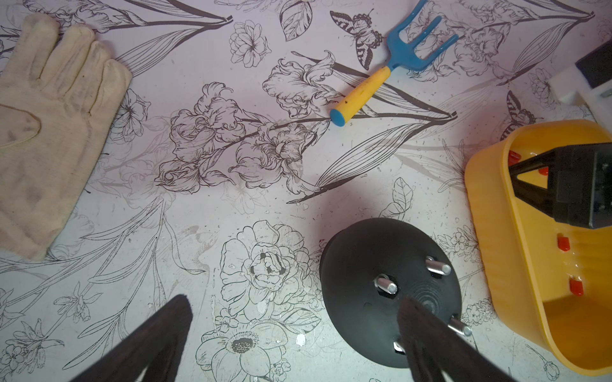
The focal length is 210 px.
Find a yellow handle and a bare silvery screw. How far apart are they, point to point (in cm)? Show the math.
Yellow handle: pixel (362, 93), depth ≈ 27.4 cm
Bare silvery screw: pixel (436, 267), depth ≈ 15.4 cm
Difference in the image plane ≈ 16.7 cm
Depth difference = 27.4 - 15.4 = 12.0 cm
Total distance = sqrt(difference in the image plane^2 + depth difference^2) = sqrt(16.7^2 + 12.0^2) = 20.6 cm
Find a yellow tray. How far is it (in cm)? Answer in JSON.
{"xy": [521, 245], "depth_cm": 22.2}
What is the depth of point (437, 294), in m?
0.150
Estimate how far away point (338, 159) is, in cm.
28.1
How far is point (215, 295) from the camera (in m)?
0.242
